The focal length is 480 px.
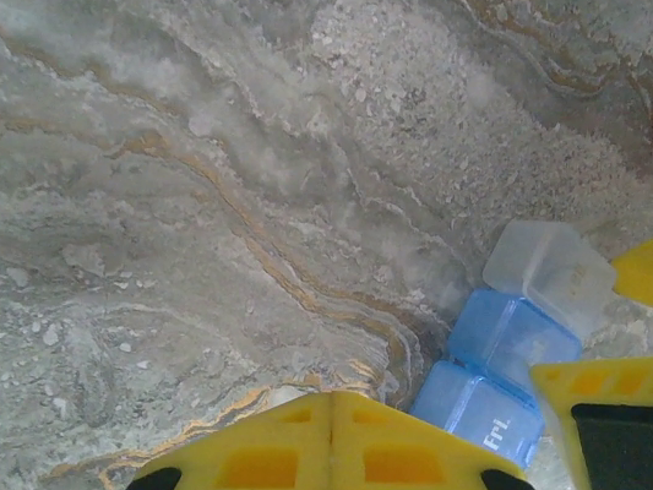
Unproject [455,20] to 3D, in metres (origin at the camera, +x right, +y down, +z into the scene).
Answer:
(0.044, -0.076, 0.161)

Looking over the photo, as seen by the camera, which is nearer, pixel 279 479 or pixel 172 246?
pixel 279 479

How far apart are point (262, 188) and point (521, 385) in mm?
105

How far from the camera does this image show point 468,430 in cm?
15.1

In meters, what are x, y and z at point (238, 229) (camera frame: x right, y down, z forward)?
(-0.025, -0.004, 0.139)

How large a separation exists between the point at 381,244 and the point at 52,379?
4.02 inches

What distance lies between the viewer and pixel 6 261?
0.12 m

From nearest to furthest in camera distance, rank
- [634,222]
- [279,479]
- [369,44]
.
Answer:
[279,479] → [369,44] → [634,222]

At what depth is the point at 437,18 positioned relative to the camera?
0.520 ft

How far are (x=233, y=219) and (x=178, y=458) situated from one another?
8.1cm

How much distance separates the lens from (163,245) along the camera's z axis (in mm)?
131

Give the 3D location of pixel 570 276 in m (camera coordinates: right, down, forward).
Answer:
(0.082, 0.011, 0.162)

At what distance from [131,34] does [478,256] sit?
132 millimetres

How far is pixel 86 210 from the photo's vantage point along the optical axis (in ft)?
0.40

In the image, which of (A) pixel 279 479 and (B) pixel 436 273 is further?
(B) pixel 436 273

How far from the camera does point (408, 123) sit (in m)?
0.16

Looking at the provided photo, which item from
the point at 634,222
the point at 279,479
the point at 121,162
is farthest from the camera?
the point at 634,222

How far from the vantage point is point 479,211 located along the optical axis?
0.17 m

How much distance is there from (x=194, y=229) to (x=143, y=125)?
3.1cm

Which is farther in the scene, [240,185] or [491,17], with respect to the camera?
[491,17]

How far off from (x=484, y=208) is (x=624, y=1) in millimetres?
108

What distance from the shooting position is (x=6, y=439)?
12.1 centimetres

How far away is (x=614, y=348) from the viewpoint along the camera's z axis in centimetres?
21.1
